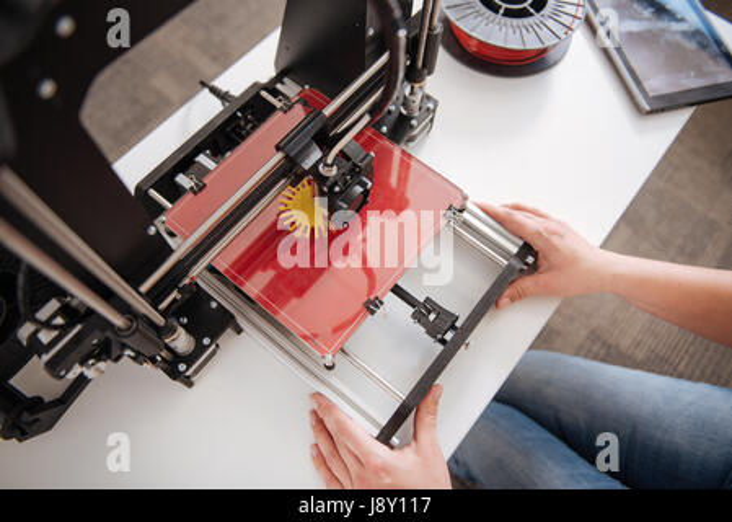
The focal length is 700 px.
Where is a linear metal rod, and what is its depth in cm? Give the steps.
Location: (251, 186)
Opposite edges: (141, 291), (388, 56)
Apparent size = √((388 − 141)² + (291 − 56)²) = 341 px
Actual size ≈ 33.0 cm
Depth = focal length × actual size ÷ apparent size = 700 × 33.0 ÷ 341 = 67.7 cm
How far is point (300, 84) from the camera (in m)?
0.892
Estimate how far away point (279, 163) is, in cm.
69.5
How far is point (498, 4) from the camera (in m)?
0.903
